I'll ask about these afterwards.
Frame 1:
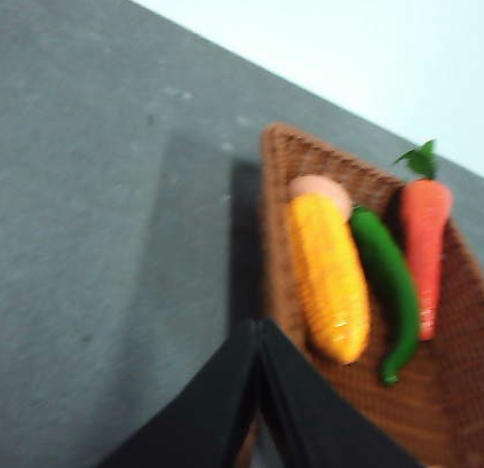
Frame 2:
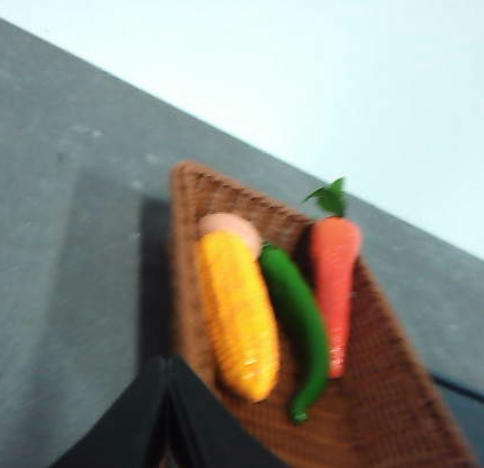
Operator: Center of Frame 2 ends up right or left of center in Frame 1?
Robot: right
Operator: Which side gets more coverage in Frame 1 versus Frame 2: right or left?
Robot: left
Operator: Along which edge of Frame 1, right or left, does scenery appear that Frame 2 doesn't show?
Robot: left
